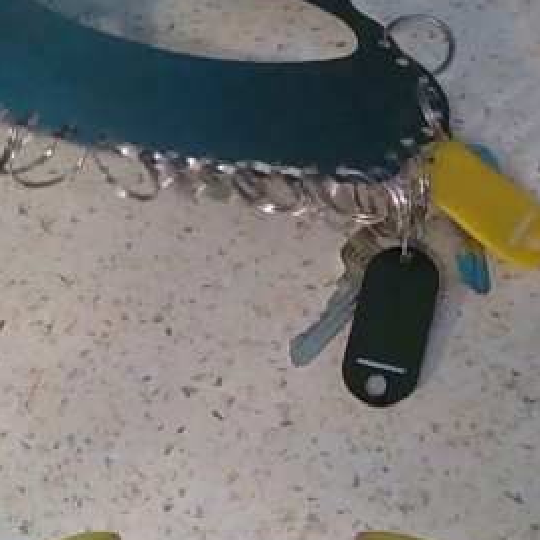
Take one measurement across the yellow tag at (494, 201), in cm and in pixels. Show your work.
Physical size ≈ 2.0 cm
Endpoints: (468, 233), (511, 181)
Size in pixels = √((511 − 468)² + (233 − 181)²) = 67 px
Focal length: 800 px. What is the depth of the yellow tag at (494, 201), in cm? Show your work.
Distance = focal length × physical size / size in pixels = 800 × 2.0 / 67 = 23.9 cm
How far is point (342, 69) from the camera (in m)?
0.25
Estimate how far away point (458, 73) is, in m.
0.26
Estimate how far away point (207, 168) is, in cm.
21.7
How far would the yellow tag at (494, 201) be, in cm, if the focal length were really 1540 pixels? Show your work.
Distance = focal length × physical size / size in pixels = 1540 × 2.0 / 67 = 46.0 cm
